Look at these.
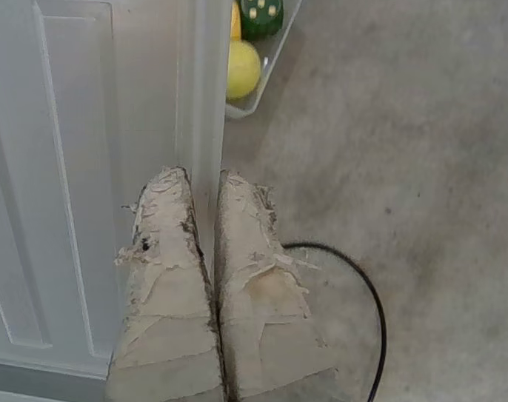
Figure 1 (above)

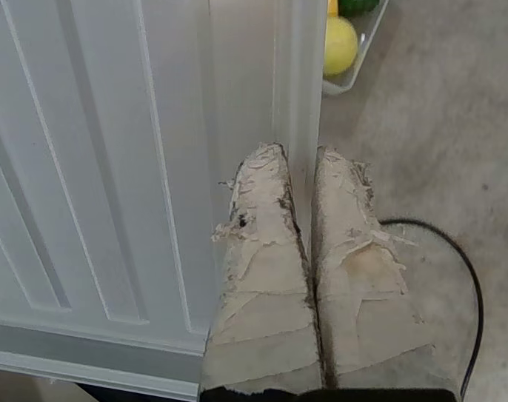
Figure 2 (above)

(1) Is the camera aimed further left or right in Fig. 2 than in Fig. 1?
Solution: left
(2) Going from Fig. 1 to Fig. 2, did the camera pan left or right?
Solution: left
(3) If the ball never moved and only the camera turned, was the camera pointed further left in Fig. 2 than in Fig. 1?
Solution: yes
